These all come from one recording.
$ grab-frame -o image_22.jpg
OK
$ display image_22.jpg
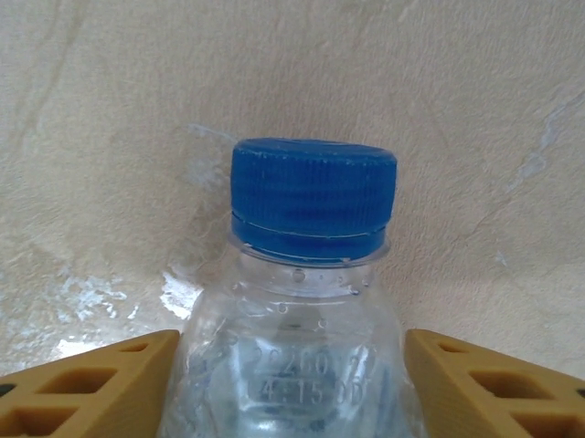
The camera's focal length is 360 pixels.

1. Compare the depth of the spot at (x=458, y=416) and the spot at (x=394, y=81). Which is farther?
the spot at (x=394, y=81)
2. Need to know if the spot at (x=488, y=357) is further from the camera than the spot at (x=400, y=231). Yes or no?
no
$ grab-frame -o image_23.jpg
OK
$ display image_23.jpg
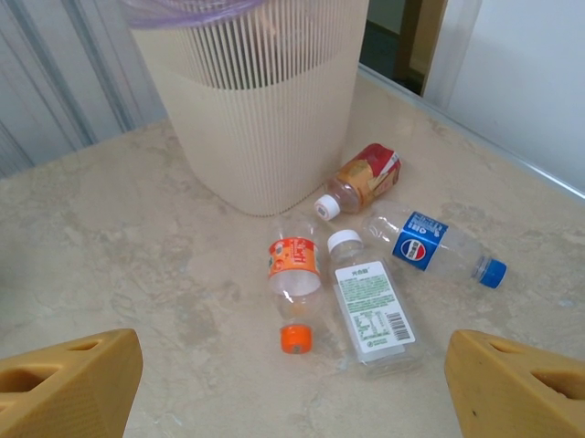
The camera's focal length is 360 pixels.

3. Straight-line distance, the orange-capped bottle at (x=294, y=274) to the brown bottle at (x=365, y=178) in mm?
about 169 mm
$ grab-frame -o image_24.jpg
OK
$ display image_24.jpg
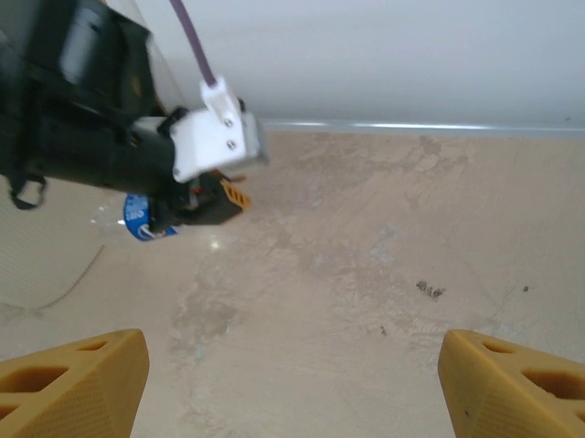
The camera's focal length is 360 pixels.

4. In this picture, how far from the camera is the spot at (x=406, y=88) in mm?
about 617 mm
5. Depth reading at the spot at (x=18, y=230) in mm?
about 422 mm
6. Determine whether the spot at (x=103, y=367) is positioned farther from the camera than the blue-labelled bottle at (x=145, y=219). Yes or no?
no
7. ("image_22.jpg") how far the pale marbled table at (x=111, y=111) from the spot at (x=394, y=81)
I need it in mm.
about 74 mm
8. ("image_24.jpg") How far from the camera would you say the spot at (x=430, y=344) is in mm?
about 379 mm
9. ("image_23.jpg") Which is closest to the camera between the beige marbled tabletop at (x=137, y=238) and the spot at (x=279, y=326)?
the spot at (x=279, y=326)
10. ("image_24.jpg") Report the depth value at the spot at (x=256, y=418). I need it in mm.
about 370 mm
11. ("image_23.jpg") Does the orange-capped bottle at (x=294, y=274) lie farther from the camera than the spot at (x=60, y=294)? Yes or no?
no
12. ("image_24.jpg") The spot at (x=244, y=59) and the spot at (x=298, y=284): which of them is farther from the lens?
the spot at (x=244, y=59)
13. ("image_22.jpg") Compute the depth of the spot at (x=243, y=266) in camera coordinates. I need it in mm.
about 92 mm
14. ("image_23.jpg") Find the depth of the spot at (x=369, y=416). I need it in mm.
about 331 mm
